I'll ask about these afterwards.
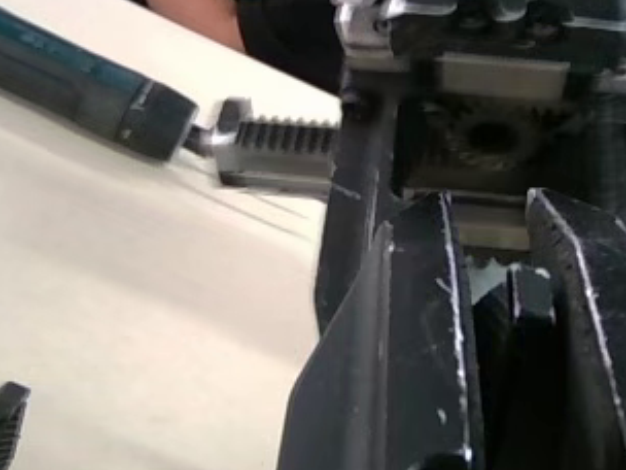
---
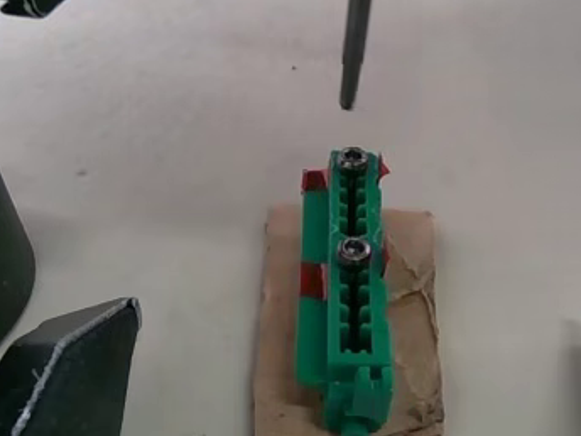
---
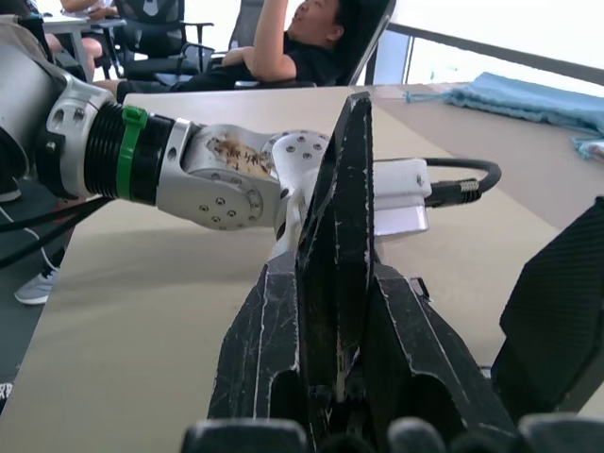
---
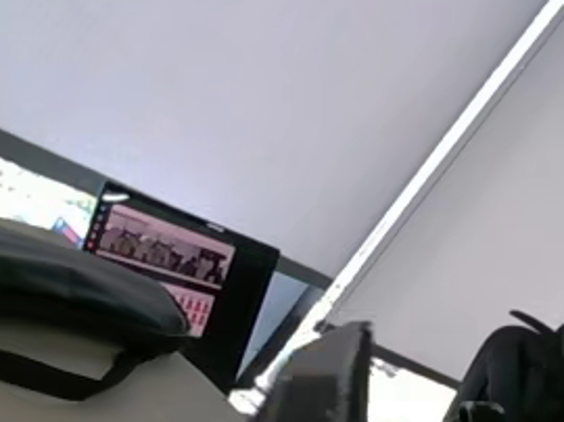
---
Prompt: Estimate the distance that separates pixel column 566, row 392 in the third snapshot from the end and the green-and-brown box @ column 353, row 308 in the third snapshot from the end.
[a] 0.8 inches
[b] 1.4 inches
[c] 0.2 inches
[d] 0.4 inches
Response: b

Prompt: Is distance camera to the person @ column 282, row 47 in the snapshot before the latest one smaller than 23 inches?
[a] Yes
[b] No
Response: b

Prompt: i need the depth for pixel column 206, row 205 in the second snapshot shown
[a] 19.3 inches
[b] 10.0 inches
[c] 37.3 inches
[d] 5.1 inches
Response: d

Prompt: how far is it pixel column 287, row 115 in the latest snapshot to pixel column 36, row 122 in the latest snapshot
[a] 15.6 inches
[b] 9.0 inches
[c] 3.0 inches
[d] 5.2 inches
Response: a

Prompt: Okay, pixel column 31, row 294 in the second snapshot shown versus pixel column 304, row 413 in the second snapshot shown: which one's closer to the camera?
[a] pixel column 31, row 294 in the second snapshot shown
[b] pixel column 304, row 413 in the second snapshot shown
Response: b

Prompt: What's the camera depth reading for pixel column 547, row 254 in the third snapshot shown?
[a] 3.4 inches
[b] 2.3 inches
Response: a

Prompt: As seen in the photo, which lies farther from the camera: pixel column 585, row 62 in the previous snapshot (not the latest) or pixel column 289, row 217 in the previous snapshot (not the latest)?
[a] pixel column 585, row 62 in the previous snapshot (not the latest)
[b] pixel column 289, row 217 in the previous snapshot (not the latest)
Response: a

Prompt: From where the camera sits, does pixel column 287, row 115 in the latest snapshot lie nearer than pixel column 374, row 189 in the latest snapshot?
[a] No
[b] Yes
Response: b

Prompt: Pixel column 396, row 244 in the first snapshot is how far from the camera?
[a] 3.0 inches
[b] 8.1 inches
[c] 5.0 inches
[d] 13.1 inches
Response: a

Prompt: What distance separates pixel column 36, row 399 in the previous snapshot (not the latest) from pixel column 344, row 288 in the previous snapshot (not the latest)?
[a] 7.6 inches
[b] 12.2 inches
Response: a

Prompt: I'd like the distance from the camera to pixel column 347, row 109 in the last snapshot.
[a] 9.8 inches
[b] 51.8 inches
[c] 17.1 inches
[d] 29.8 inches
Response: b

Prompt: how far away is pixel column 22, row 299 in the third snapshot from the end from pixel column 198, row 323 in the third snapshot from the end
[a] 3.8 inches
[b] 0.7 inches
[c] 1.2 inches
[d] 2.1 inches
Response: c

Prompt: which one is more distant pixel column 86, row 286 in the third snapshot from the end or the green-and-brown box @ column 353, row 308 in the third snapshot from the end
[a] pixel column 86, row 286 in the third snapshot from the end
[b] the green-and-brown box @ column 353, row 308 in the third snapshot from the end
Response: a

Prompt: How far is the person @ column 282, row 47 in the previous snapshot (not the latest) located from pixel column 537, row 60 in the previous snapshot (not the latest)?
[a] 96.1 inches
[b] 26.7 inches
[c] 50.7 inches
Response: b

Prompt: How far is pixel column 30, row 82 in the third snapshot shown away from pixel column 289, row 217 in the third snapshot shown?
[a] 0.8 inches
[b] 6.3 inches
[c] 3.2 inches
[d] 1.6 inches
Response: b

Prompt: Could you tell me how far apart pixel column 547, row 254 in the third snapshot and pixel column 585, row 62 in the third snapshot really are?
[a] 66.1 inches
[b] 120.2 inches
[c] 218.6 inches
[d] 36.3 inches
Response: d

